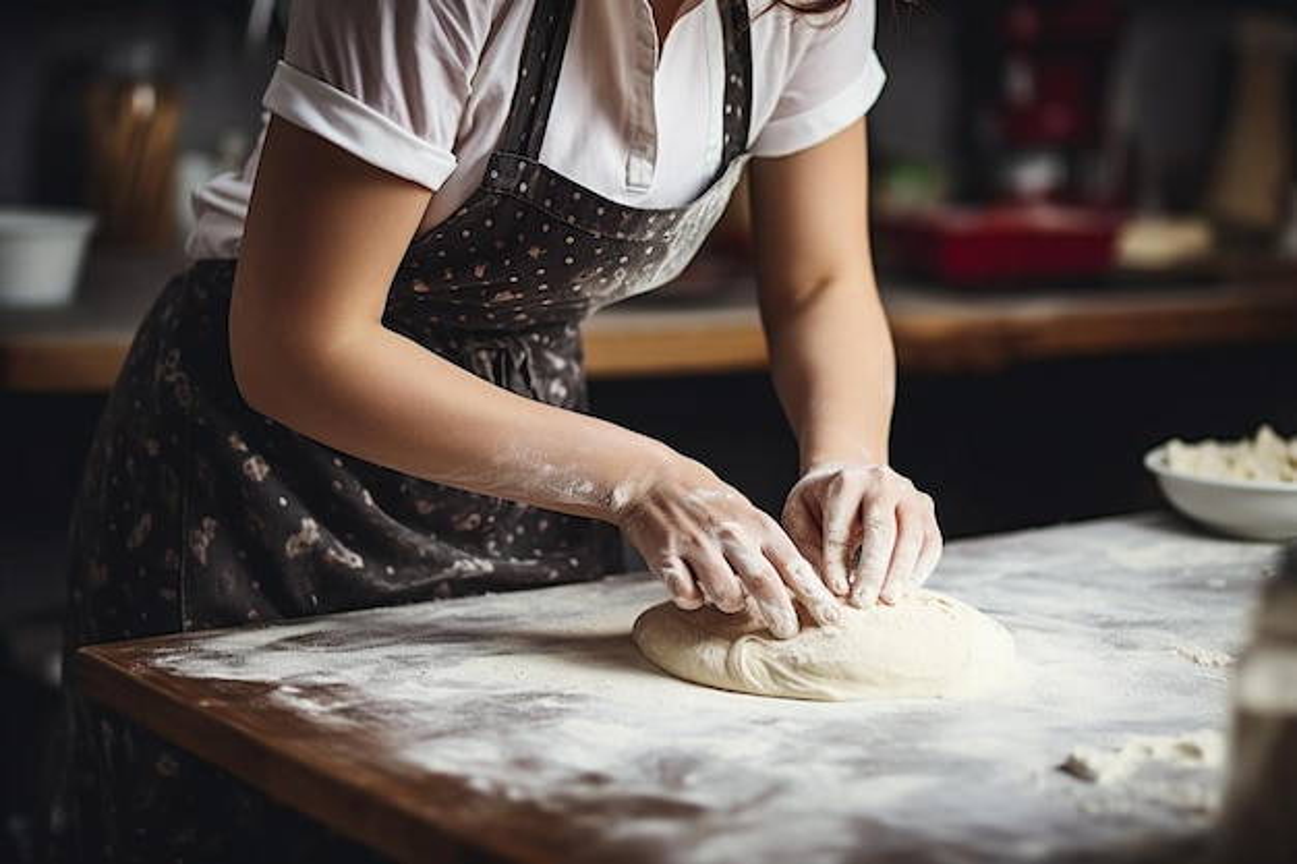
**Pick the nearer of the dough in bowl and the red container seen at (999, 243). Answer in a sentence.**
For the dough in bowl versus the red container seen at (999, 243), closer to the camera is the dough in bowl.

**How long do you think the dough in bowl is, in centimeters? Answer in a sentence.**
The real-world length of the dough in bowl comes to approximately 25 cm.

